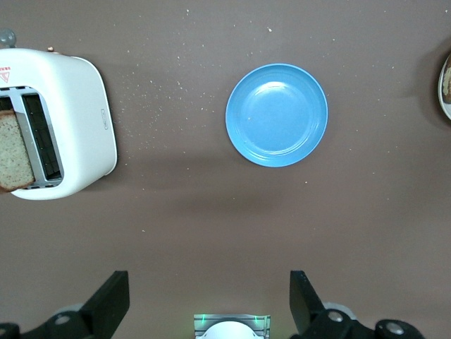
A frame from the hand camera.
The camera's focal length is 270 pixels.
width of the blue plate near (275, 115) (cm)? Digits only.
19.8
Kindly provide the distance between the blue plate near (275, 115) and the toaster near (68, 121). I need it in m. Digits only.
0.364
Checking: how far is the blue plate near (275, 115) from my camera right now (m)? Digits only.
0.545
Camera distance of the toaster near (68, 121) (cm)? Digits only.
39.8
